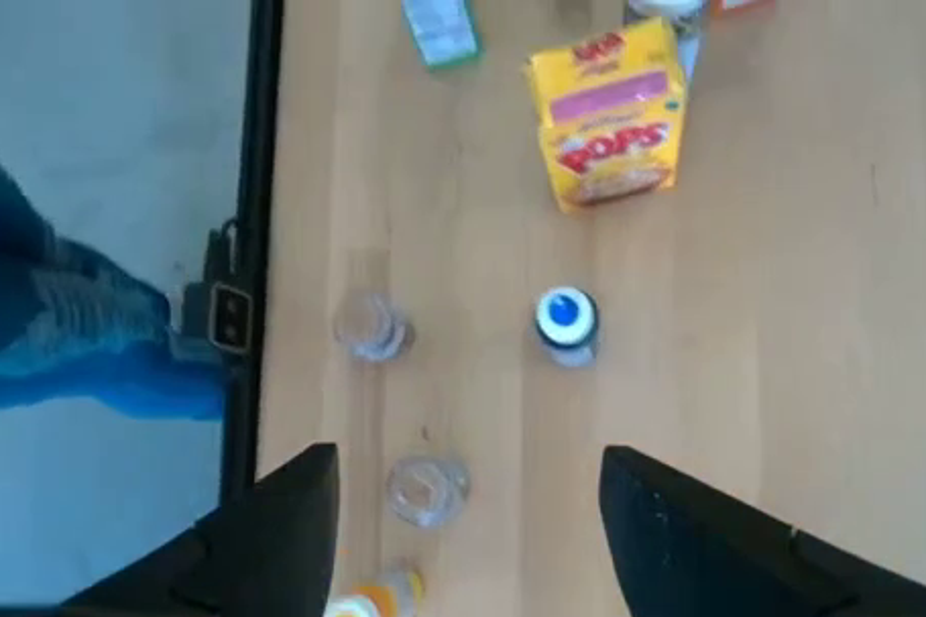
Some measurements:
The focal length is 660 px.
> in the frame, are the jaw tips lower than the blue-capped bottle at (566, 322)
yes
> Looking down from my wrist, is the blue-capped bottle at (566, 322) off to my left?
no
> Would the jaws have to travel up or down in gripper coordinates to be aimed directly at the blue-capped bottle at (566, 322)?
down
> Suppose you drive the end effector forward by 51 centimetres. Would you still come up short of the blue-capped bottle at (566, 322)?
no
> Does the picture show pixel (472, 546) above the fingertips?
no
